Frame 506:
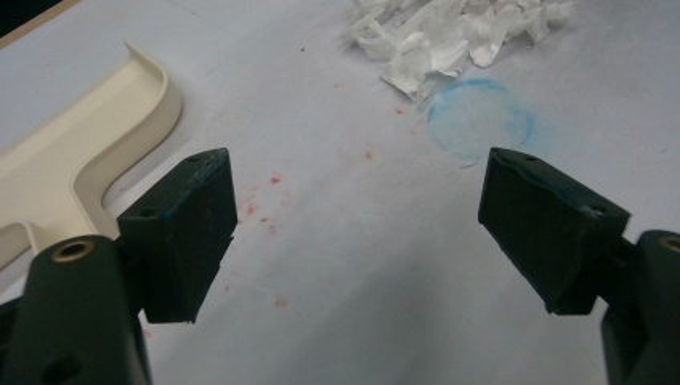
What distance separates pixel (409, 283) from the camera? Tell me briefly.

About 12.6 cm from the camera.

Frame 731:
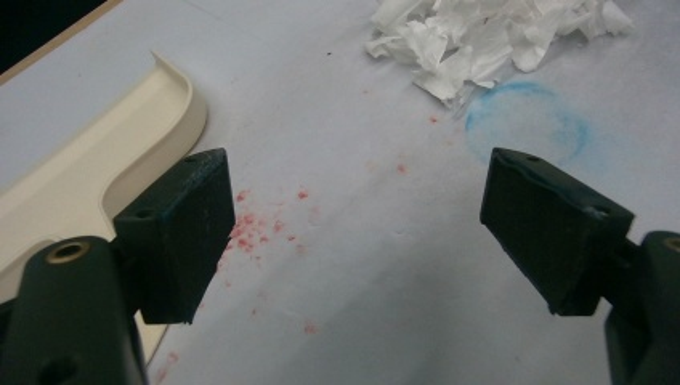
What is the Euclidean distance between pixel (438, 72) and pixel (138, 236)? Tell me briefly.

Around 14.6 cm, point to point.

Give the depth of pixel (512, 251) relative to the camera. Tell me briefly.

The depth is 9.1 cm.

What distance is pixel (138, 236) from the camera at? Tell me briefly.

Pixel (138, 236) sits about 6.9 cm away.

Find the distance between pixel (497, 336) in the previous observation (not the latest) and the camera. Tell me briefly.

Roughly 11.1 cm.

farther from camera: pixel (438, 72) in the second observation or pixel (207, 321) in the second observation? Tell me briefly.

Pixel (438, 72) in the second observation is further away.

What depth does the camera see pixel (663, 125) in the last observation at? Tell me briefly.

It's about 12.8 cm away.

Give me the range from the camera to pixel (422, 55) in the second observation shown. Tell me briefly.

The camera is 17.7 cm from pixel (422, 55) in the second observation shown.

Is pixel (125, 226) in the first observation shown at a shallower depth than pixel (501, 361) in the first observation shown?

Yes

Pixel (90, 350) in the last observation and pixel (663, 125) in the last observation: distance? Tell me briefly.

I'd say 18.0 cm.

